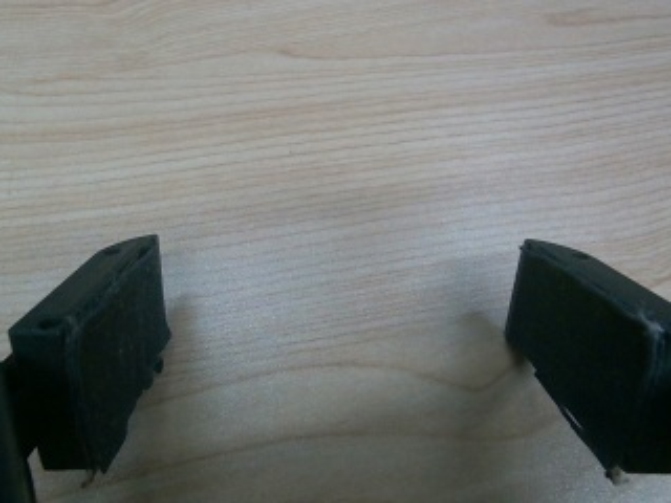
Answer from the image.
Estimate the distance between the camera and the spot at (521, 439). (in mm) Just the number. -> 110
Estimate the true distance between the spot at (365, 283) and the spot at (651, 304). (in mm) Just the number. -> 63
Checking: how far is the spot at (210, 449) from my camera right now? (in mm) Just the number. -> 101
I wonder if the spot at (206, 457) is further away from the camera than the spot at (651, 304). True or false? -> True.
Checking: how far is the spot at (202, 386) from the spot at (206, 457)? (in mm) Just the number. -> 16
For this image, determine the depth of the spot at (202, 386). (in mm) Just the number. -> 107
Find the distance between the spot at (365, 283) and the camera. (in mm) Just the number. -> 122
